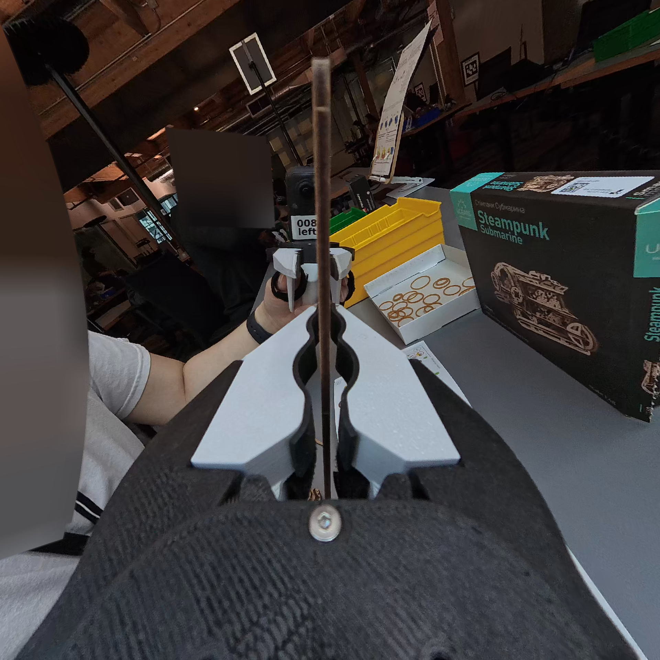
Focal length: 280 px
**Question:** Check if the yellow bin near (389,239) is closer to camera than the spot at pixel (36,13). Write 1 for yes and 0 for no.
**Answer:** 1

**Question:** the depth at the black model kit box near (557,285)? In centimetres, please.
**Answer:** 21.3cm

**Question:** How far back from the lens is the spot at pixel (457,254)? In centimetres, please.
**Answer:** 49.3cm

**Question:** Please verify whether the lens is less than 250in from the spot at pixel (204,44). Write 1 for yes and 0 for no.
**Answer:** 1

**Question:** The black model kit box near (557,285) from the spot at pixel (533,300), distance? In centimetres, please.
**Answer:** 4.1cm

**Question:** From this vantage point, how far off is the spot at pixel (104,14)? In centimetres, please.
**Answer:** 331.6cm

